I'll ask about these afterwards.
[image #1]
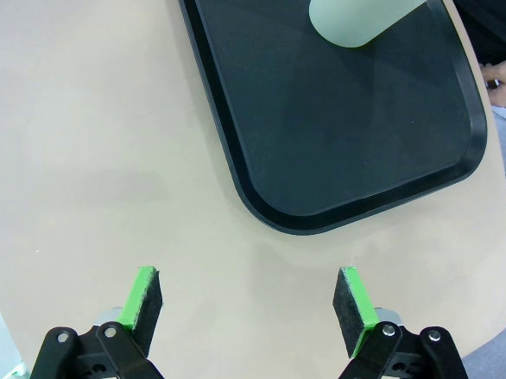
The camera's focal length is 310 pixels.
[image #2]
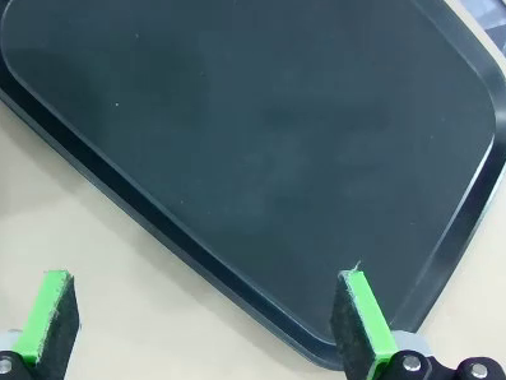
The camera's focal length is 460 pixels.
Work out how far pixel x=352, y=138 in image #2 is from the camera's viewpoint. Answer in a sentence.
The camera is 11.6 in from pixel x=352, y=138 in image #2.

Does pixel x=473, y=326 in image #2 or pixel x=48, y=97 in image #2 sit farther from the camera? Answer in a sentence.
Pixel x=473, y=326 in image #2 is more distant.

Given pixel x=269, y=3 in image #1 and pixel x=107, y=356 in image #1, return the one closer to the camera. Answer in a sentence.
The nearer one is pixel x=107, y=356 in image #1.

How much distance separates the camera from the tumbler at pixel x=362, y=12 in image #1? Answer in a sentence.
The tumbler at pixel x=362, y=12 in image #1 sits about 7.2 in away.

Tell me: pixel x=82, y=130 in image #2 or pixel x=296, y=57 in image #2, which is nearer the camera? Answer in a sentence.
Pixel x=82, y=130 in image #2 is closer.

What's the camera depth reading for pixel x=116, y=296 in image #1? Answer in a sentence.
I'd estimate 10.4 in.

